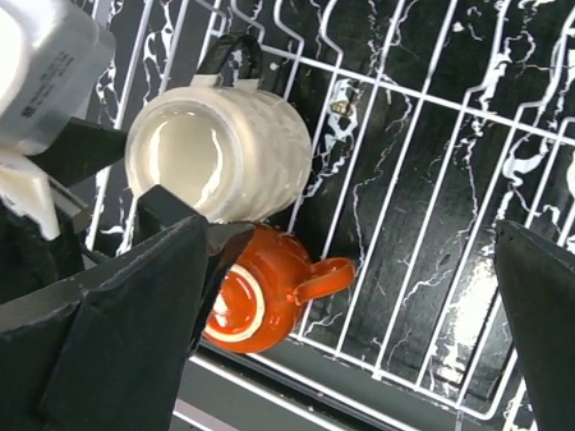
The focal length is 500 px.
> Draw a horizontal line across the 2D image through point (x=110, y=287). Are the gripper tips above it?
Yes
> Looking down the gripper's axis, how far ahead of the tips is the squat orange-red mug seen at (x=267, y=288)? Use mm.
57mm
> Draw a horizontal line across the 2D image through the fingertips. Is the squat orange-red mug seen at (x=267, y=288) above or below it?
Below
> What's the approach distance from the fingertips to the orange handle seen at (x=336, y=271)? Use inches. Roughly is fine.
3in
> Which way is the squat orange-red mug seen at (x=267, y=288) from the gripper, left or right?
Left
